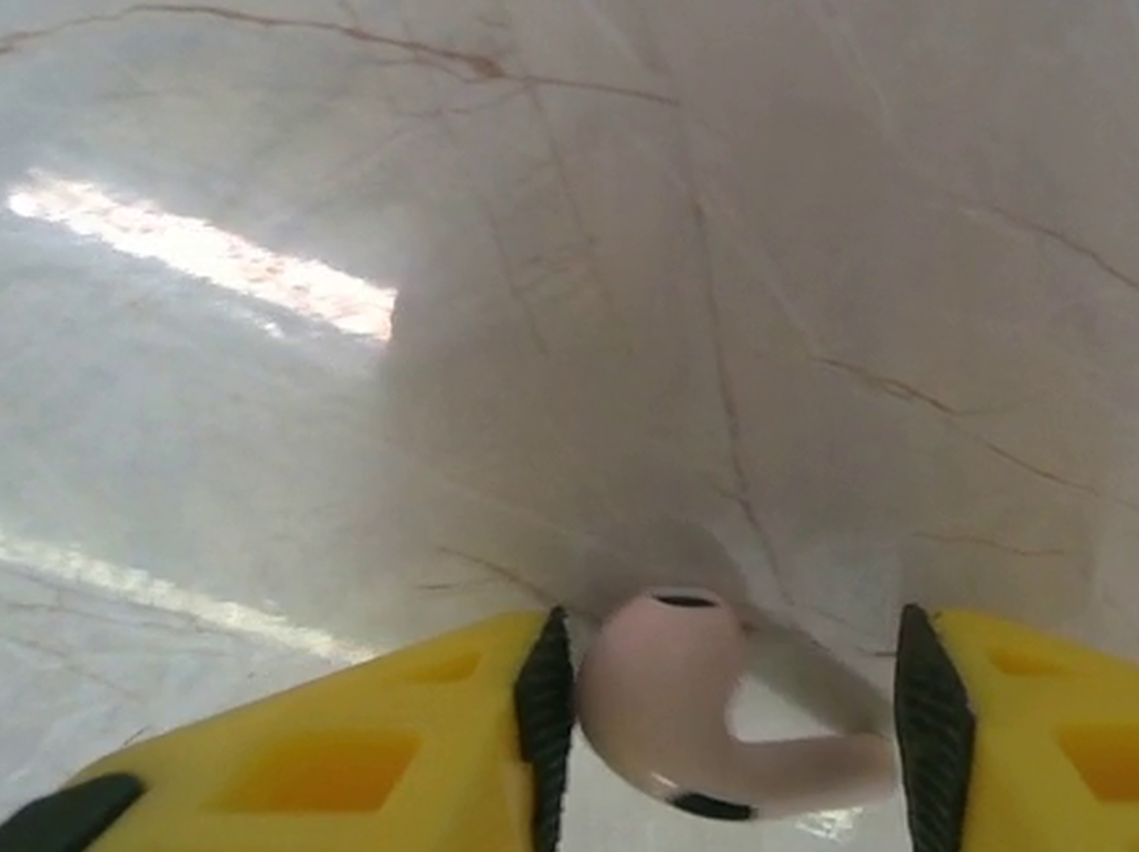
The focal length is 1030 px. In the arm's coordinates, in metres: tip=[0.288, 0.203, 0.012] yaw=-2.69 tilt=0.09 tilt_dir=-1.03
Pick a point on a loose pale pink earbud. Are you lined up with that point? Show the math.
Loose pale pink earbud: at (663, 694)
Where the gripper would land: (731, 665)
Gap right in the image ≈ -0.005 m
Gap up in the image ≈ 0.003 m
Image right, in the arm's axes = (cos(yaw), sin(yaw)) = (cos(-2.69), sin(-2.69)) = (-0.900, -0.436)
Image up, in the arm's axes = (-sin(yaw), cos(yaw)) = (0.436, -0.900)
Move = gap right × image right + gap up × image up = -0.005 × (-0.900, -0.436) + 0.003 × (0.436, -0.900) = (0.006, -0.001) m
Target = tip + move = (0.288, 0.203) + (0.006, -0.001) = (0.294, 0.202) m
Distance to move = √(0.006² + (-0.001)²) = 0.006 m
Lined up (within 0.02 m)? 0.006 < 0.02, so yes
